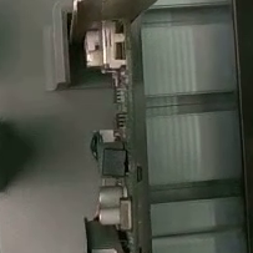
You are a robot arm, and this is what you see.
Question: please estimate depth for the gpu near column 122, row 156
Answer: 15 cm

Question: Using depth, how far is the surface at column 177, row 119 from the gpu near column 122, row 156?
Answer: 8 cm

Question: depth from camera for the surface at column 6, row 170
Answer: 21 cm

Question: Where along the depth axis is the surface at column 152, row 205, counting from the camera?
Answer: 22 cm

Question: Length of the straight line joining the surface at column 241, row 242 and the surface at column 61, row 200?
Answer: 8 cm

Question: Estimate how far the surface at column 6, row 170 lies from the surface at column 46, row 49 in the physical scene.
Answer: 6 cm

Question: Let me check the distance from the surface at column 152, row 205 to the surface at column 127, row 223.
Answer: 8 cm

